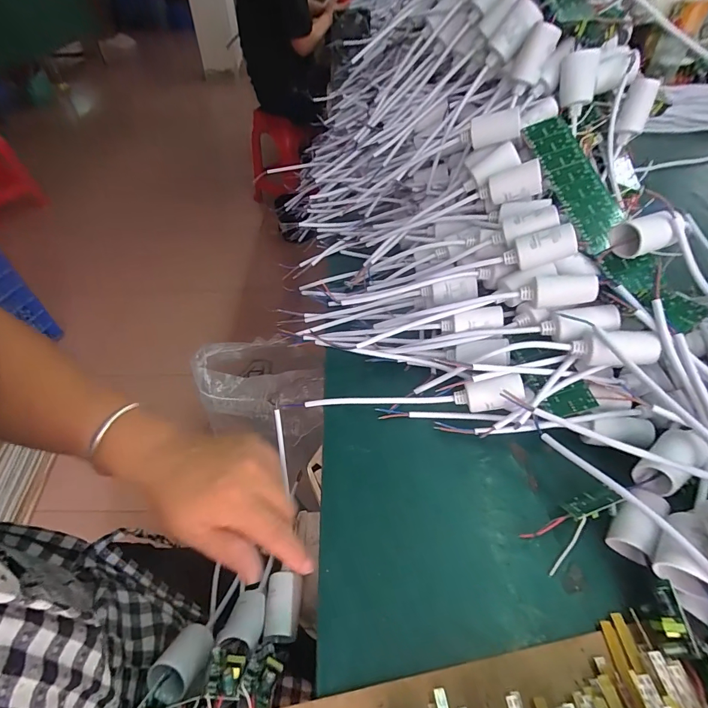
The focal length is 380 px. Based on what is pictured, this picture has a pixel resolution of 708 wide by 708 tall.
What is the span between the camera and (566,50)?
1.293 ft

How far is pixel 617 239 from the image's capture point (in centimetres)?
32.6

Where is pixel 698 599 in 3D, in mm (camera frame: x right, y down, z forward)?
(202, 146, 233)

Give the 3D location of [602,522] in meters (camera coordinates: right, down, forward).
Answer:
(0.176, 0.121, 0.280)

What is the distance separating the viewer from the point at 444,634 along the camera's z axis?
0.235m

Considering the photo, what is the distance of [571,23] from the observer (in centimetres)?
37.4

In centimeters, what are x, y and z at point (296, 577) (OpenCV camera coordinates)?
(-4.7, 18.0, 29.5)

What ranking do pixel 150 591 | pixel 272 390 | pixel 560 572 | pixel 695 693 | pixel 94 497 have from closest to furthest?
pixel 695 693 < pixel 560 572 < pixel 150 591 < pixel 272 390 < pixel 94 497

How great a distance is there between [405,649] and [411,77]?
0.601 metres

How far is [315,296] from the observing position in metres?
0.464

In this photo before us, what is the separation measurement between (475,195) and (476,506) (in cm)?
29.6

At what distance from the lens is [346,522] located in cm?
28.0

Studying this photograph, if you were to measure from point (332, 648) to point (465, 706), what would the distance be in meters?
0.079

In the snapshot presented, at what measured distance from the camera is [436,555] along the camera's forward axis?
26.8cm

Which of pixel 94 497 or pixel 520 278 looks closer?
pixel 520 278

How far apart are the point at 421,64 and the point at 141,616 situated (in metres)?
0.658

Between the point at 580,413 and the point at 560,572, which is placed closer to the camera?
the point at 560,572

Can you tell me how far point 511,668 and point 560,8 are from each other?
53.6cm

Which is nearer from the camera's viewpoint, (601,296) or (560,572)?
(560,572)

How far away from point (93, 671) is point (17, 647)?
0.155 feet

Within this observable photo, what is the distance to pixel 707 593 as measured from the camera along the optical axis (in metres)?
0.232

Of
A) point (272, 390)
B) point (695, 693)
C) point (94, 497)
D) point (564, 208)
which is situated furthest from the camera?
point (94, 497)

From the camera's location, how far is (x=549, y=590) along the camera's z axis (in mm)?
256
